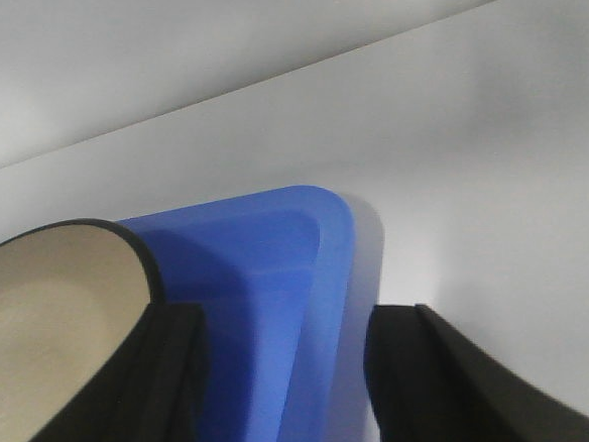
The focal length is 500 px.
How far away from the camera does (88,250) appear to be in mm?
261

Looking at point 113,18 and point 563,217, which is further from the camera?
point 113,18

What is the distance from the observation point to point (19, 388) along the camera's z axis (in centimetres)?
24.9

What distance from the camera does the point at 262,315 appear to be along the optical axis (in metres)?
0.233

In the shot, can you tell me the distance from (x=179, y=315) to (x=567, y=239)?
0.170 meters

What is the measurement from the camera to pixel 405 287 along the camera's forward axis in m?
0.223

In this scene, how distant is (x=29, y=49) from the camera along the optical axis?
1.435 ft

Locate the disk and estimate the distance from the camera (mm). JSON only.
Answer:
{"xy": [42, 316], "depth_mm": 273}

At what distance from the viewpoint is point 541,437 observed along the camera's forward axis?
6.7cm

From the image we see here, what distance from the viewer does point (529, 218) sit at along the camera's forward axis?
219 mm

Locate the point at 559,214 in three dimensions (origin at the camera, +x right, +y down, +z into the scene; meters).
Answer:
(0.111, -0.003, 0.214)

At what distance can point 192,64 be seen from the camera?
0.431 metres

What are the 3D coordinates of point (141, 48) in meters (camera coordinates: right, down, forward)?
(-0.132, -0.149, 0.427)

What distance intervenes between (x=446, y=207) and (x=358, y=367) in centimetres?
9.6

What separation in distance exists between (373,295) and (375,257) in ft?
0.070

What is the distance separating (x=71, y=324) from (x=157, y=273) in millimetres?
76

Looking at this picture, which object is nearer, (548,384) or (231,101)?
(548,384)

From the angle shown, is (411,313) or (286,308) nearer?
(411,313)
